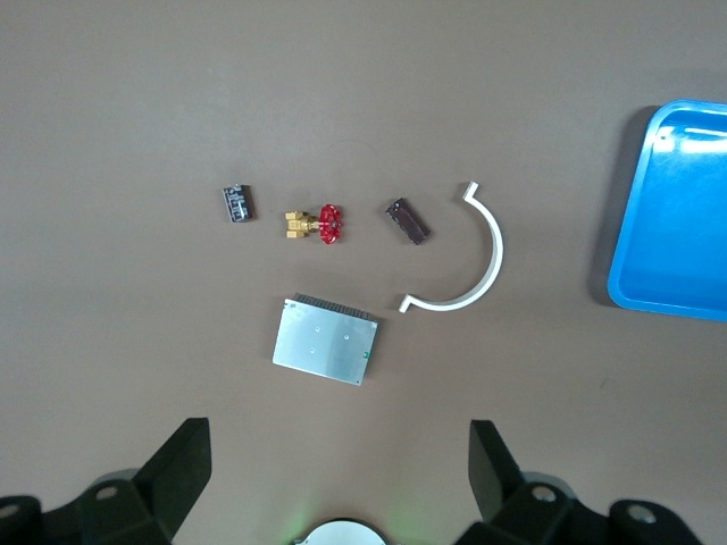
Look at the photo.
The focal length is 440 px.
The small dark module at 236,204 lies at a distance from the red-handled brass valve at 316,223 of about 11.0 cm.
From the lens, the red-handled brass valve at 316,223 is about 59.0 cm away.
A string stretched from the white curved bracket at 496,252 to the blue tray at 636,274 would measure 20.0 cm.
